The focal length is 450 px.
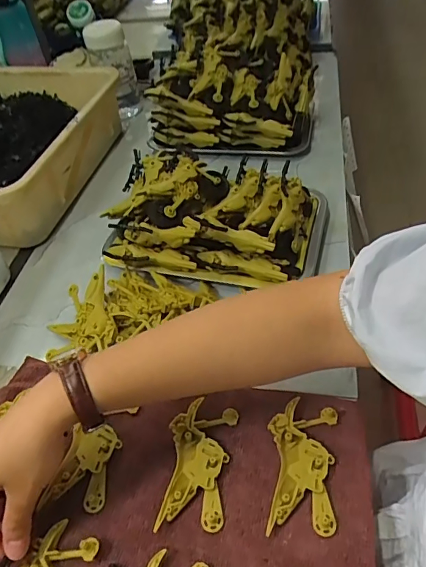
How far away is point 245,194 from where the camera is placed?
0.540 m

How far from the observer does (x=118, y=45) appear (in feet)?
2.287

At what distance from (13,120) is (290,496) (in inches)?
25.78

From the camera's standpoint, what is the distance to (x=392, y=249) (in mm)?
275

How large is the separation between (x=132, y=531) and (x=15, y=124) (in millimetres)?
608

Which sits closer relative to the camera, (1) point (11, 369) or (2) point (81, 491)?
(2) point (81, 491)

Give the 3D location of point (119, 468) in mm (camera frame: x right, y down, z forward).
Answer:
(-77, 153, 372)

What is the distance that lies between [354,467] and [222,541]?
115 millimetres

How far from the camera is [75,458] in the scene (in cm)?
37.3

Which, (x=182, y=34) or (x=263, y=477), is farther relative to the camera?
(x=182, y=34)

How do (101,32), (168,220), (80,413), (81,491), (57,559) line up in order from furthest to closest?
(101,32)
(168,220)
(81,491)
(57,559)
(80,413)

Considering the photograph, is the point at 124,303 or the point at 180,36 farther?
the point at 180,36

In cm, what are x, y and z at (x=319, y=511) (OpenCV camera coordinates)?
(7.8, 16.7, 33.1)

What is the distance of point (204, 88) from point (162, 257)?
29.6cm

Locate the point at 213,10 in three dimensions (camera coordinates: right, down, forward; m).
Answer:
(0.001, -0.493, 0.814)

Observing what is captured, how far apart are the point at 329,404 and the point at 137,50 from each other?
1.210m

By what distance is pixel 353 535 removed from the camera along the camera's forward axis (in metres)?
0.322

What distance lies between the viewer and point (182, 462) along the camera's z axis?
1.187 feet

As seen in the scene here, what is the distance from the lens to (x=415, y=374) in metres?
0.258

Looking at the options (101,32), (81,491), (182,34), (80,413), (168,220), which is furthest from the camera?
(182,34)

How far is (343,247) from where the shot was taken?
0.544 meters

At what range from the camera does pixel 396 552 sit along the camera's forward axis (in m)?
0.344

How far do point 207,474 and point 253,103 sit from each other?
510 mm
